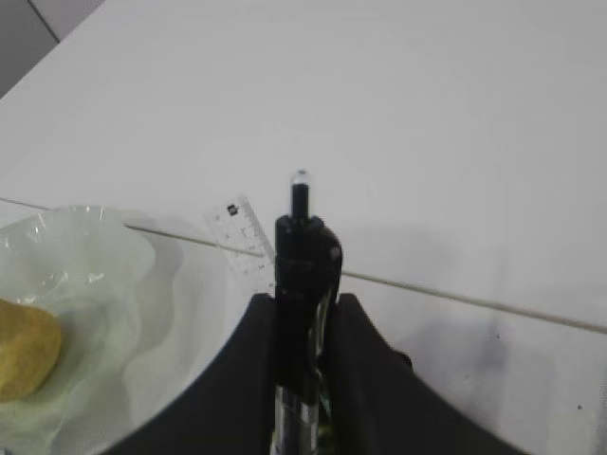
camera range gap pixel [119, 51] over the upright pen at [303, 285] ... 25 inches
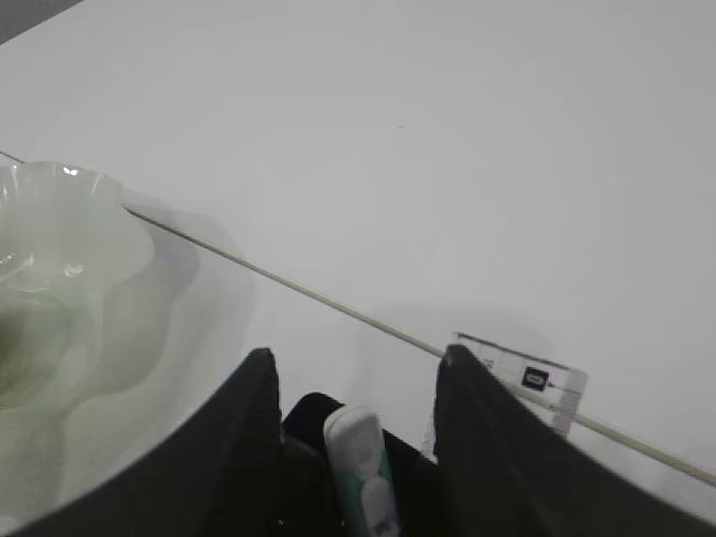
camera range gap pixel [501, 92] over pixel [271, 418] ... 14 inches
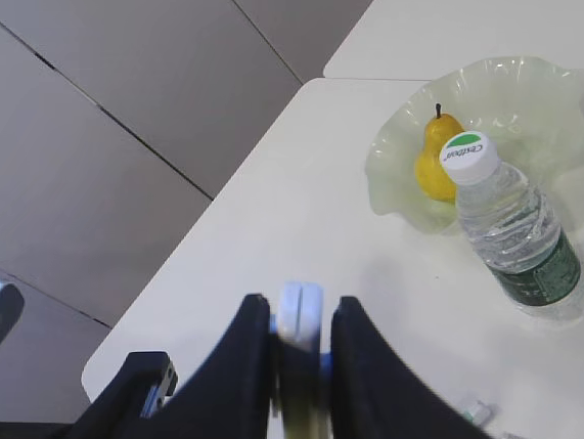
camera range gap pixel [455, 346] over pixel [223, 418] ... 14 inches
